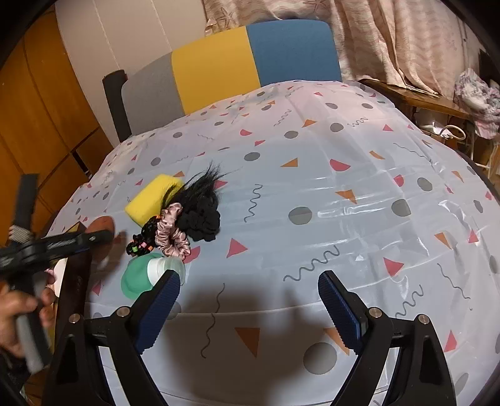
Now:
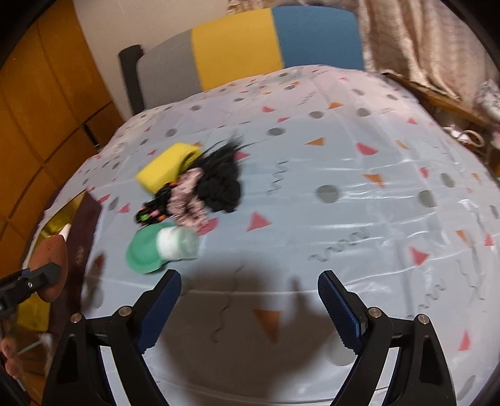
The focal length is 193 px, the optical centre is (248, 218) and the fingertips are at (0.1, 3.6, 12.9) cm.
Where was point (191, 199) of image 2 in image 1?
[174, 231]
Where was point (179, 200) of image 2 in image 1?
[163, 233]
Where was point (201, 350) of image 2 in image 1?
[192, 365]
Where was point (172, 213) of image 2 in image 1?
[159, 245]
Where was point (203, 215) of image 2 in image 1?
[186, 245]
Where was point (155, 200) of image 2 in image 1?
[142, 234]
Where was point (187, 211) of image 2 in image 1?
[171, 242]
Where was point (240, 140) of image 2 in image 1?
[217, 170]
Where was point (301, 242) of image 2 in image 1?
[276, 264]
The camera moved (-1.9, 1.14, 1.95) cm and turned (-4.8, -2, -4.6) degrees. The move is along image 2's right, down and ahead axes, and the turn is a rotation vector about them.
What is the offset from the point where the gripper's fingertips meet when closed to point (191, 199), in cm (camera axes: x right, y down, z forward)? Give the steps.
Match in image 1: (174, 231)
Lens distortion: too large to triangulate
Depth ≈ 21.2 cm
Right of the camera ≈ -6.6 cm
Down from the camera ≈ -2.1 cm
From the fingertips = (right, down, depth) - fingertips = (-6.6, -2.1, 21.2) - (0.1, 3.6, 12.9) = (-6.7, -5.7, 8.3) cm
If I closed now, would that point be between the fingertips? no
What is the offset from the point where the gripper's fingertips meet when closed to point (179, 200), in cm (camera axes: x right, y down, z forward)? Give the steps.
Match in image 1: (163, 233)
Lens distortion: too large to triangulate
Depth ≈ 19.7 cm
Right of the camera ≈ -7.4 cm
Down from the camera ≈ -1.9 cm
From the fingertips = (right, down, depth) - fingertips = (-7.4, -1.9, 19.7) - (0.1, 3.6, 12.9) = (-7.5, -5.5, 6.8) cm
If I closed now, would that point be between the fingertips? no
